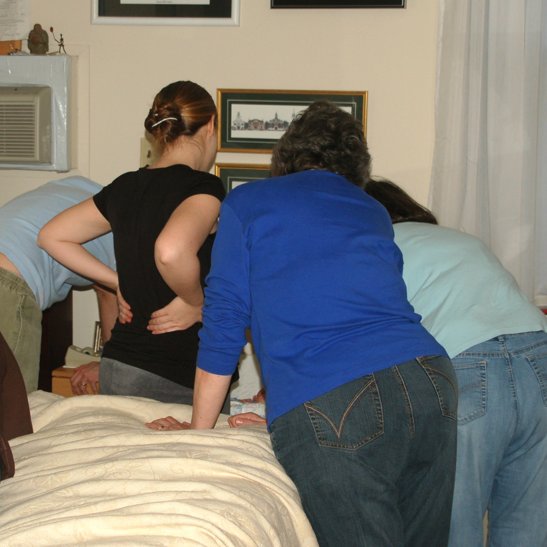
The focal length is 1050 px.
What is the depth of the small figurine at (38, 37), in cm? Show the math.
Endpoints: (38, 23), (38, 54)
Actual span ≈ 10.7 cm
Span in pixels = 54 - 23 = 31 px
Depth = focal length * actual span / span in pixels = 1050 * 10.7 / 31 = 362.4 cm
